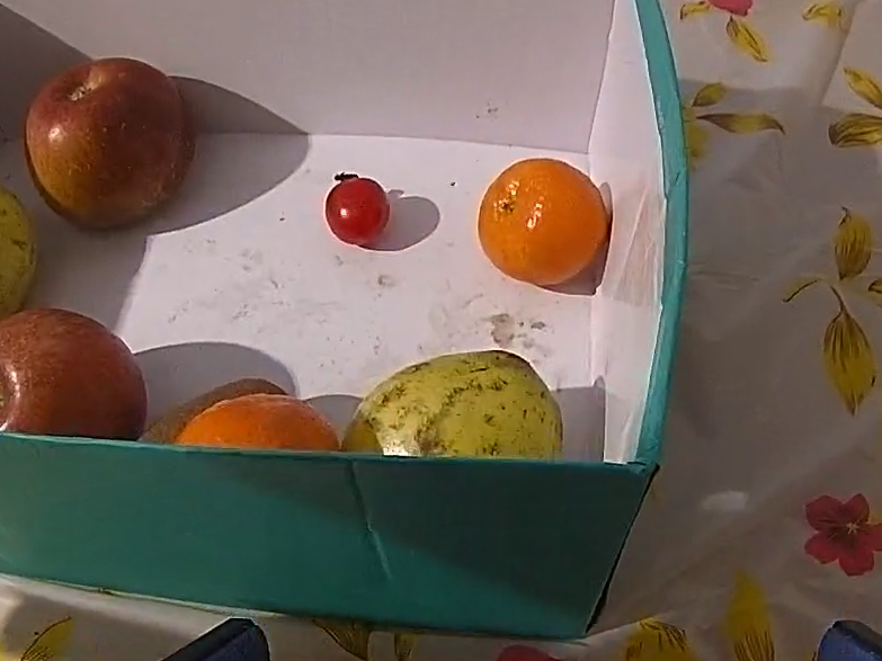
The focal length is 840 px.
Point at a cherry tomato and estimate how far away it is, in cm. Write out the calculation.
Position in the image: (357, 211)
Edge pixels: (347, 243), (366, 178)
Size in the image = sqrt((366 - 347)**2 + (243 - 178)**2) = 68 px
Real size ~ 2.5 cm
Distance = focal length * real size / size in the image = 840 * 2.5 / 68 = 30.9 cm
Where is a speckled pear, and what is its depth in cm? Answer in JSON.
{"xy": [462, 408], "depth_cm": 21.0}
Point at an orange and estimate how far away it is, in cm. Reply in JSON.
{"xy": [259, 425], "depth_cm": 19.1}
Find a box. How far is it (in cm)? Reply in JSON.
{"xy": [214, 537], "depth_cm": 17.9}
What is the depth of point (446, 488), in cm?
15.3
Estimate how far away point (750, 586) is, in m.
0.252
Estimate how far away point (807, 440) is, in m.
0.280
